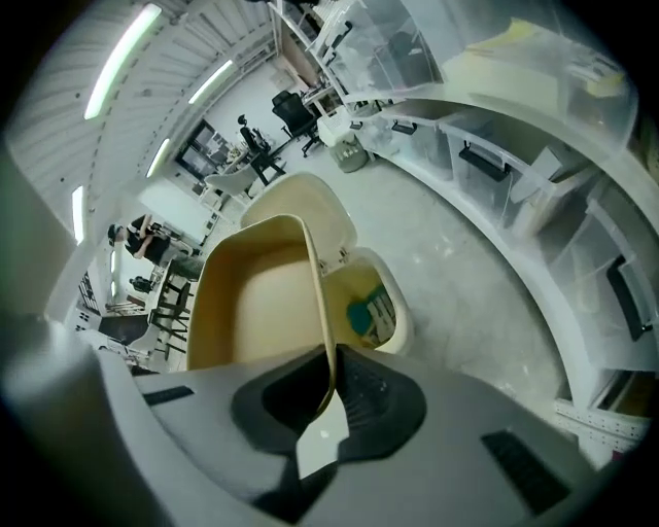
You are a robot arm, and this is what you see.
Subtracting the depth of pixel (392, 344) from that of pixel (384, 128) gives 458 millimeters.
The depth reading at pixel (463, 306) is 497 millimeters.
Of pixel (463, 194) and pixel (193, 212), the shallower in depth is pixel (463, 194).
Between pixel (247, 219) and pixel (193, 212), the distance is 5319 millimeters.
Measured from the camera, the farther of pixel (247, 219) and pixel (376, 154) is pixel (376, 154).
